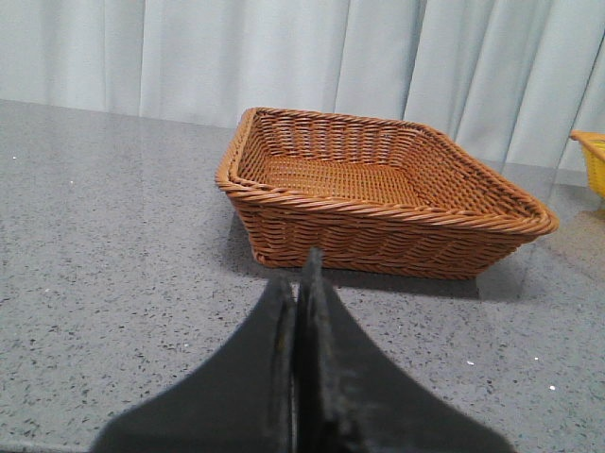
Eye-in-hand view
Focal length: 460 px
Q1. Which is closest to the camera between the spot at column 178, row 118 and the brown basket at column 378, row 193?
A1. I'd say the brown basket at column 378, row 193.

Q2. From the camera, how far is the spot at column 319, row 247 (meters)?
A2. Estimated at 0.327 m.

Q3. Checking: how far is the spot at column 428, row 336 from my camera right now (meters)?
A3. The camera is 0.288 m from the spot at column 428, row 336.

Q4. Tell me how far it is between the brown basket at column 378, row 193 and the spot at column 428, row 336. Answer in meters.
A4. 0.235 m or so.

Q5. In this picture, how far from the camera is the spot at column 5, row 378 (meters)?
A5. Its depth is about 0.216 m.

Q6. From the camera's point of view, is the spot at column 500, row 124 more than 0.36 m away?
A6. Yes.

